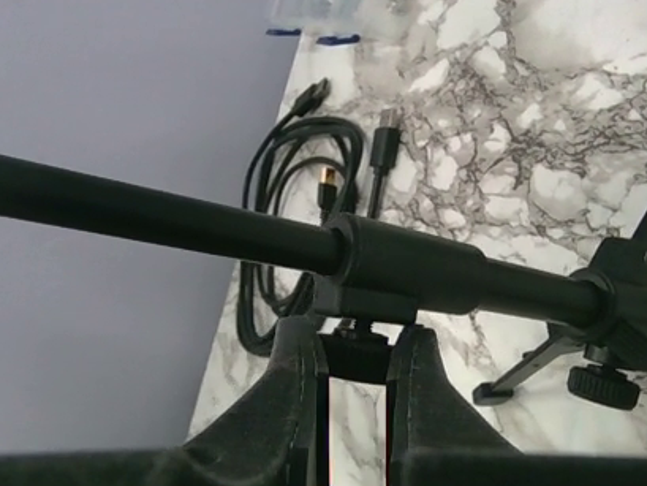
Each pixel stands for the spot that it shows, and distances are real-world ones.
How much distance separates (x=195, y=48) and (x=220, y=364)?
0.309 meters

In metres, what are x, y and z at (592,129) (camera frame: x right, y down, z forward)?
(0.123, -0.053, 0.275)

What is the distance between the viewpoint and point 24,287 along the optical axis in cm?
61.9

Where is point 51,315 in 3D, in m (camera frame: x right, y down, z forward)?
(-0.263, 0.071, 0.635)

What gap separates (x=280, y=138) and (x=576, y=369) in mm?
420

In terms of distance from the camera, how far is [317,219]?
502mm

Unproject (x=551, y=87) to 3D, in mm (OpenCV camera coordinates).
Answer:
(114, -78, 302)

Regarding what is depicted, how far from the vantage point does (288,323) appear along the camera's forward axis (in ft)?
0.469

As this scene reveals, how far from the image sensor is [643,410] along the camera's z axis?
0.225 metres

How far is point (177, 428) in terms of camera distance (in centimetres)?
71.7

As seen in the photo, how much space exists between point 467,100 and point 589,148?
0.337 feet

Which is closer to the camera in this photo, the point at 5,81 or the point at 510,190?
the point at 510,190

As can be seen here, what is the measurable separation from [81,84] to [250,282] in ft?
0.774

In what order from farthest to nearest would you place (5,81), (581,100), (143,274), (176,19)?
(143,274) → (176,19) → (5,81) → (581,100)

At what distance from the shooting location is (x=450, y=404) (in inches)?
3.61

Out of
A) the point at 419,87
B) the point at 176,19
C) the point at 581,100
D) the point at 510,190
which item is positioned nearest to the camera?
the point at 581,100

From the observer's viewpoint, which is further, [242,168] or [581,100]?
[242,168]

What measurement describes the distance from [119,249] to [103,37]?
0.200 meters

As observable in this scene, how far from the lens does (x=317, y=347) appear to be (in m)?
0.125

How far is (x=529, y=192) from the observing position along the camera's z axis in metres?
0.303

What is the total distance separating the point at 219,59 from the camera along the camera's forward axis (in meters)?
0.631

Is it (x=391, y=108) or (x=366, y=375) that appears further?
(x=391, y=108)

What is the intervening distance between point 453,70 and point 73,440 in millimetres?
550
